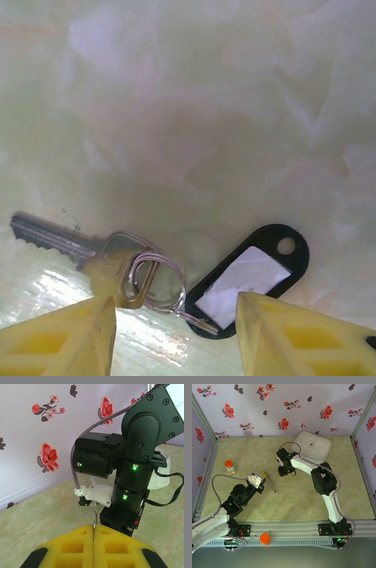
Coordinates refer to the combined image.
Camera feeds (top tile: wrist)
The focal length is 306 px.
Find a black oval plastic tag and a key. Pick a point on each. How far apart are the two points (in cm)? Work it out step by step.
Black oval plastic tag: at (249, 281), depth ≈ 10.1 cm
Key: at (74, 244), depth ≈ 10.4 cm
Gap in the image plane ≈ 6.0 cm
Depth gap = 10.4 - 10.1 = 0.3 cm
Straight-line distance = sqrt(gap in the image plane^2 + depth gap^2) = sqrt(6.0^2 + 0.3^2) = 6.0 cm
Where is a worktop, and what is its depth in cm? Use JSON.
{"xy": [153, 94], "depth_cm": 9.4}
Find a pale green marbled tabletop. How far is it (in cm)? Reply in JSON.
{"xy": [231, 118], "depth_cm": 9.4}
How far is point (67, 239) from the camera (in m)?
0.104
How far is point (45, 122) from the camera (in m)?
0.098
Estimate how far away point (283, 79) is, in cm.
9.1
